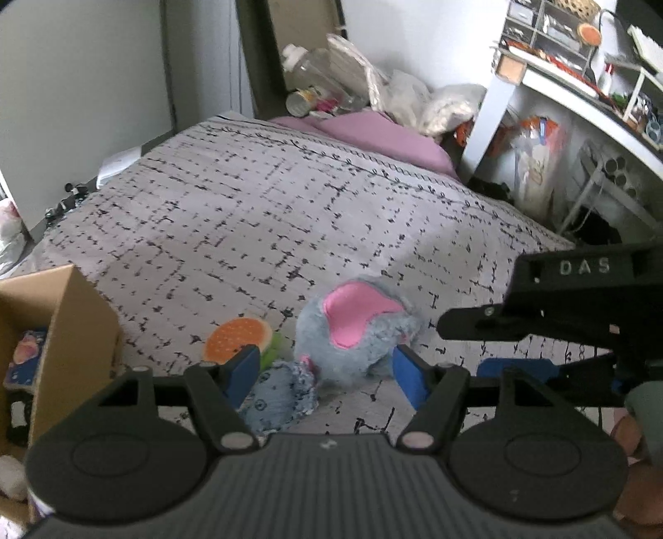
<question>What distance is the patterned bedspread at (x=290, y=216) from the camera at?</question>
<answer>362 mm</answer>
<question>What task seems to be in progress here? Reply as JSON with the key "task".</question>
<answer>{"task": "picking up soft toys with a gripper"}</answer>
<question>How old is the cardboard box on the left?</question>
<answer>Can't tell from the photo.</answer>
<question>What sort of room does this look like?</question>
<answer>It looks like a bedroom with a desk in the corner.</answer>
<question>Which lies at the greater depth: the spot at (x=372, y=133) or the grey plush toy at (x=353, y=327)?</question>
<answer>the spot at (x=372, y=133)</answer>
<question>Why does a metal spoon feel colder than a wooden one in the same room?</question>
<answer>Metal conducts heat away from your hand faster than wood does.</answer>
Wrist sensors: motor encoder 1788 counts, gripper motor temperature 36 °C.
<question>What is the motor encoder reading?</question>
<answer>1788 counts</answer>
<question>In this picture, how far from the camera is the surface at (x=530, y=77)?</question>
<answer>296 mm</answer>
